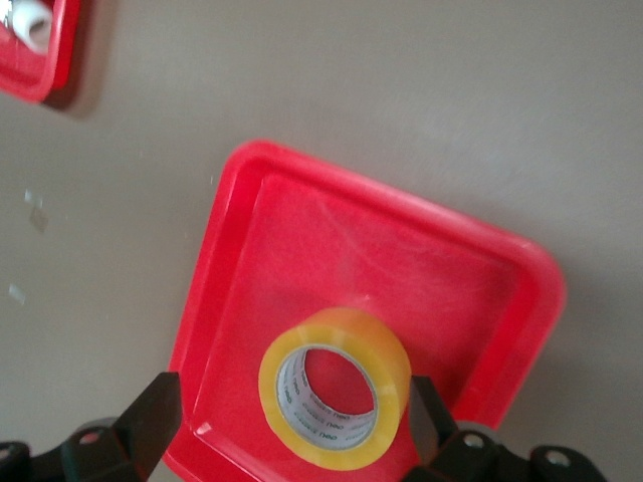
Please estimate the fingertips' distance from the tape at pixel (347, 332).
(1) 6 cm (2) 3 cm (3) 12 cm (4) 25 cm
(3) 12 cm
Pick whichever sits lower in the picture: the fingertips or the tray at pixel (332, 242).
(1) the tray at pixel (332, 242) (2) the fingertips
(2) the fingertips
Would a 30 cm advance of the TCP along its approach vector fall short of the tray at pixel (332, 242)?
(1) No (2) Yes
(1) No
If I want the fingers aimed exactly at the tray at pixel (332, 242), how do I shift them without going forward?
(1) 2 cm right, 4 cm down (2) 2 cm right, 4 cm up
(2) 2 cm right, 4 cm up
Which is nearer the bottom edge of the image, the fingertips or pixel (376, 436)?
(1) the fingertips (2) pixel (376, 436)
(2) pixel (376, 436)
